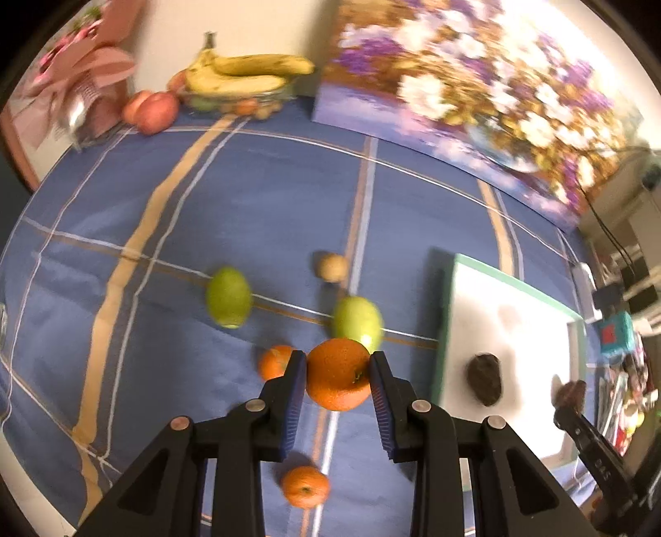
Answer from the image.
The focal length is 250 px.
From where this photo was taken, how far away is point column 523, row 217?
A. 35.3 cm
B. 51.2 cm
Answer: A.
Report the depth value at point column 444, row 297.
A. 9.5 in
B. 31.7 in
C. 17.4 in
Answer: A.
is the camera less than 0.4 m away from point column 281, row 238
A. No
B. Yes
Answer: B.
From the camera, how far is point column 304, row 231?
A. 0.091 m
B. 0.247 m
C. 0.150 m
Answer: B.
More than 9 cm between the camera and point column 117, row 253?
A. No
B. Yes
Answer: B.
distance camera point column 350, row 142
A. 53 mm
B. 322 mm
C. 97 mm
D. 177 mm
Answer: B.
